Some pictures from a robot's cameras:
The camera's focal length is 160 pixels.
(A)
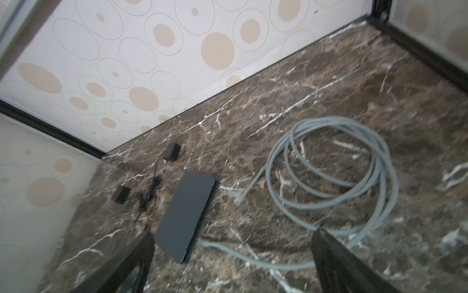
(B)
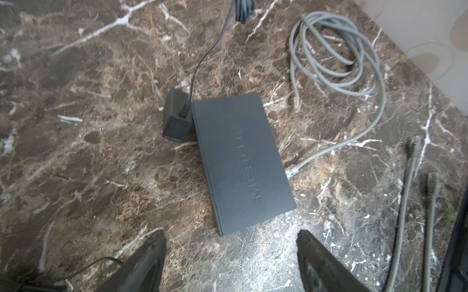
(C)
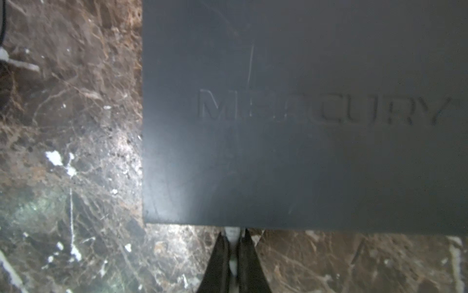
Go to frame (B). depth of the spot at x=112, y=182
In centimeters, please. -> 19.2 centimeters
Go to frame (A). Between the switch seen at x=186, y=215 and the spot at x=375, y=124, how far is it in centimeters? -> 38.0 centimeters
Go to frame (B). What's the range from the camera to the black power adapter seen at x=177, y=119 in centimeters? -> 19.3 centimeters
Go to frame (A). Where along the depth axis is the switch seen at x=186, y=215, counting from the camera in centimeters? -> 34.0 centimeters
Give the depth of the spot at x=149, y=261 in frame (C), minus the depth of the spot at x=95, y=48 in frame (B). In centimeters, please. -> -12.9 centimeters
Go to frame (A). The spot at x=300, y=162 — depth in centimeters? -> 30.4 centimeters
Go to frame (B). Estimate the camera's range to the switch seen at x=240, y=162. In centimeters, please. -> 20.7 centimeters
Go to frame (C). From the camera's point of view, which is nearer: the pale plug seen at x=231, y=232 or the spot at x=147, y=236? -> the pale plug seen at x=231, y=232
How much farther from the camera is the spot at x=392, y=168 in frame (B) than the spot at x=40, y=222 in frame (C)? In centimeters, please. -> 19.4 centimeters
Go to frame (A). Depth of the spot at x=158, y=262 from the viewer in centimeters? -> 34.6 centimeters
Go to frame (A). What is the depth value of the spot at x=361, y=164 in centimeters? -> 25.3 centimeters
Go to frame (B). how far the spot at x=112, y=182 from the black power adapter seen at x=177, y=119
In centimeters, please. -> 10.2 centimeters
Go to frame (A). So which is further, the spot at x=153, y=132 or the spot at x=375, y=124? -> the spot at x=153, y=132
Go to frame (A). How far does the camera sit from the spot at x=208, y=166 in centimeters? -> 41.8 centimeters
